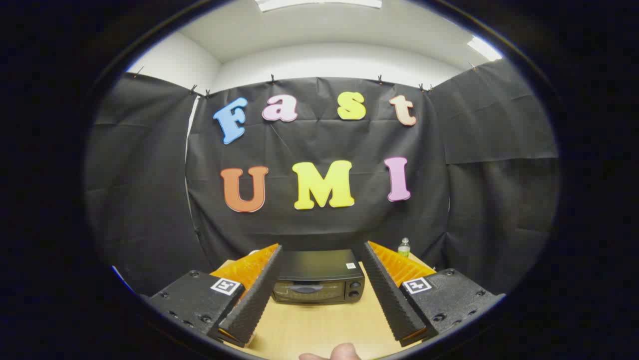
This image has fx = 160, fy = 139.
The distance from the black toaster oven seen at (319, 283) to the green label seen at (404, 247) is 44.6 cm.
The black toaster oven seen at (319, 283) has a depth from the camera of 41.2 cm.
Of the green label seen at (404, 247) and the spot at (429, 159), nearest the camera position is the green label seen at (404, 247).
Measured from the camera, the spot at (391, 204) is 91.2 cm away.
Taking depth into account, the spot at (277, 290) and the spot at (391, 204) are 80.5 cm apart.
